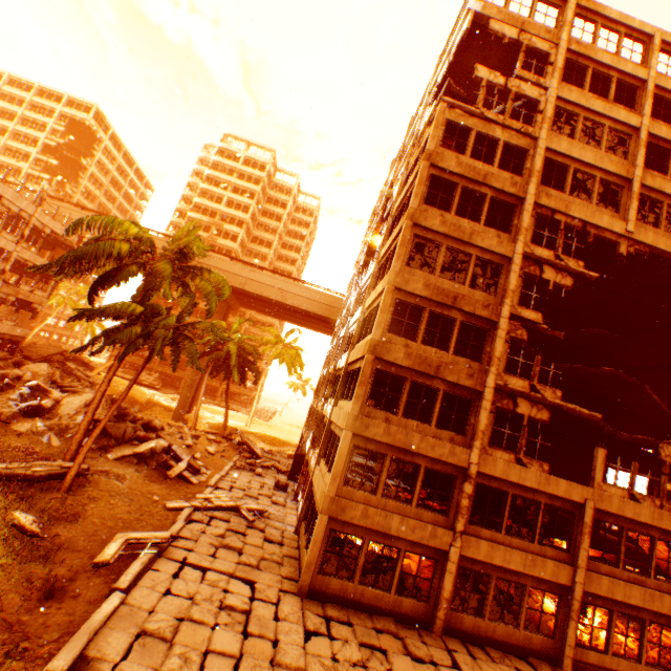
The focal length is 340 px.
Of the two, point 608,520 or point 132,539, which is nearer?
point 132,539

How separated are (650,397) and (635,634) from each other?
1096cm

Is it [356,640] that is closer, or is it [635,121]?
[356,640]

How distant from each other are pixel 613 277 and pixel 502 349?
11134 millimetres

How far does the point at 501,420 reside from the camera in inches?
931

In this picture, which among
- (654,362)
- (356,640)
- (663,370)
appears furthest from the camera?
(654,362)

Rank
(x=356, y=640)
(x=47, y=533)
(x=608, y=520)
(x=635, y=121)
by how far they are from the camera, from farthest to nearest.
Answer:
(x=635, y=121)
(x=608, y=520)
(x=47, y=533)
(x=356, y=640)

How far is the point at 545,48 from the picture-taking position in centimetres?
1681

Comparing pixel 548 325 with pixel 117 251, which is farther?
pixel 548 325

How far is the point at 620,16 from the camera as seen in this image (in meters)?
17.7

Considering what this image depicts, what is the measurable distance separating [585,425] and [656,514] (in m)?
3.90

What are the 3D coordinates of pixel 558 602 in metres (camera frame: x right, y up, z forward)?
(8.39, -10.05, 12.63)

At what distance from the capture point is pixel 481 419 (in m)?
13.2

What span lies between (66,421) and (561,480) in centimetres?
2526

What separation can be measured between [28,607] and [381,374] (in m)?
16.3

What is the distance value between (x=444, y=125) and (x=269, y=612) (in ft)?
65.7

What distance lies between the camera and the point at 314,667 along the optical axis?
337 inches

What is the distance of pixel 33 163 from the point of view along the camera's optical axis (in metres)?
55.5

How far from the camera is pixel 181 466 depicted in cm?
1844

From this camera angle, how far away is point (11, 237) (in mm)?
24922

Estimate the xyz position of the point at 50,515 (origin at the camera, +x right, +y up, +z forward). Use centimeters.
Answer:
(-979, -618, 1154)

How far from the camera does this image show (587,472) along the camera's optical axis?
23.8 meters

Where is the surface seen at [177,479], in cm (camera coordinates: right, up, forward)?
(-873, -798, 1856)
